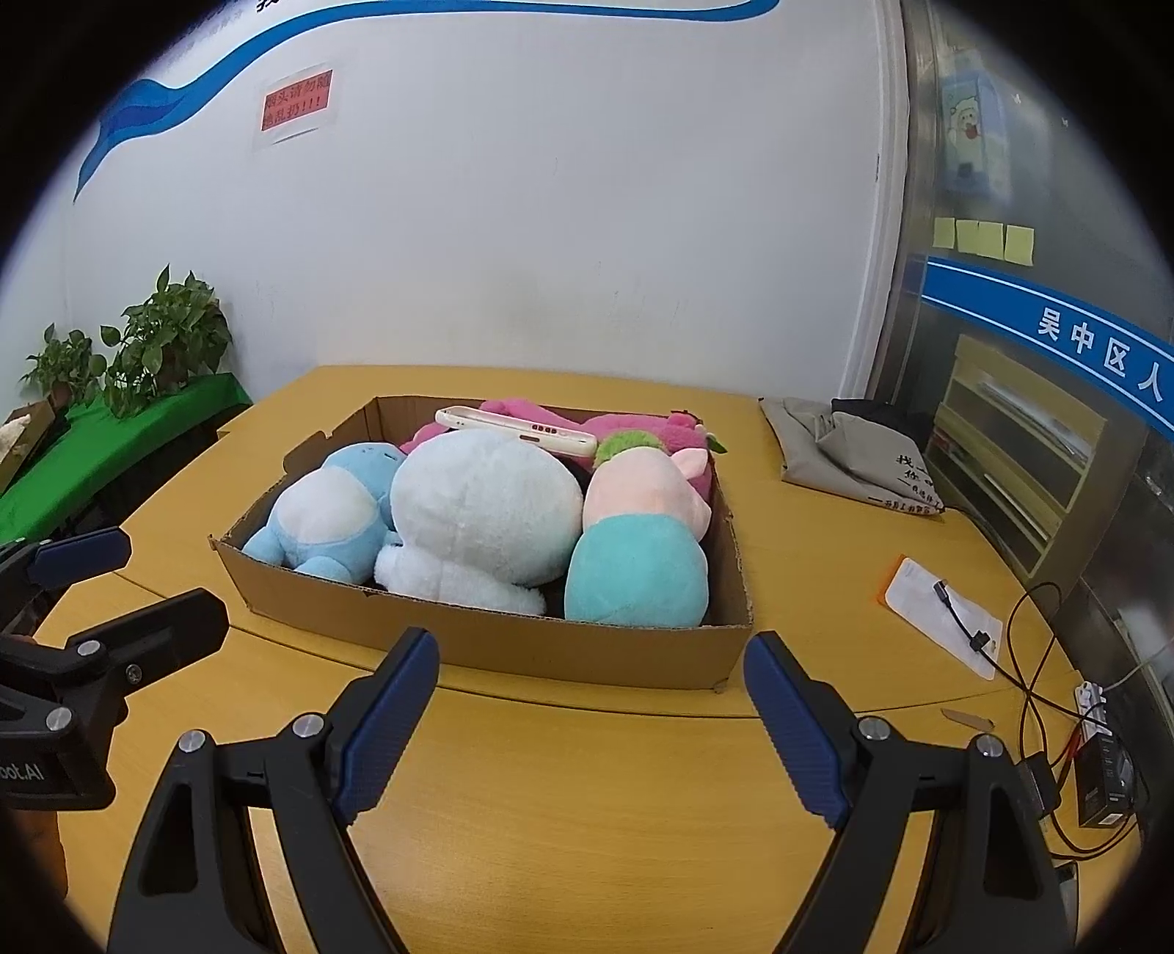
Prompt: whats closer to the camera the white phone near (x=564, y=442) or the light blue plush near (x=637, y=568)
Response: the light blue plush

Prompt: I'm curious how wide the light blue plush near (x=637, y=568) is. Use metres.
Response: ~0.099 m

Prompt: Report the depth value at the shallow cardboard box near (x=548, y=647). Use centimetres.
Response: ~30.8 cm

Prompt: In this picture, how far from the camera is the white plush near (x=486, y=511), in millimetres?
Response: ~313 mm

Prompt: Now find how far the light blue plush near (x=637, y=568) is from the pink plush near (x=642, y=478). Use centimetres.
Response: ~7.7 cm

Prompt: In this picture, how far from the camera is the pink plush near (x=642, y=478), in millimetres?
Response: ~342 mm

